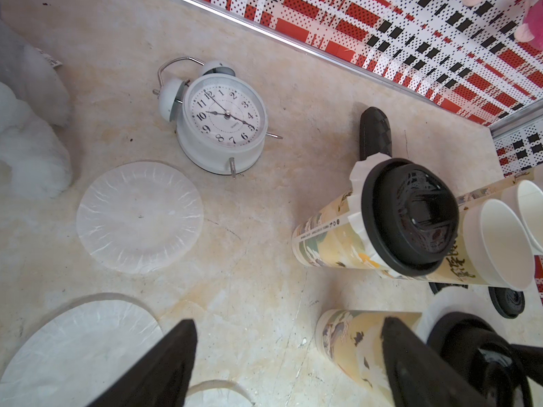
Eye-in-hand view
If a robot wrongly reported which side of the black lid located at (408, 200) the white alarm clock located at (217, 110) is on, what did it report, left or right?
Right
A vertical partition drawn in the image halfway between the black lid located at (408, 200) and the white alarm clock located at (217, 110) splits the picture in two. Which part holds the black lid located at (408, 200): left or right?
Right
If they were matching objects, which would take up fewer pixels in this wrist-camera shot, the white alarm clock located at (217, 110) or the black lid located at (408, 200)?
The white alarm clock
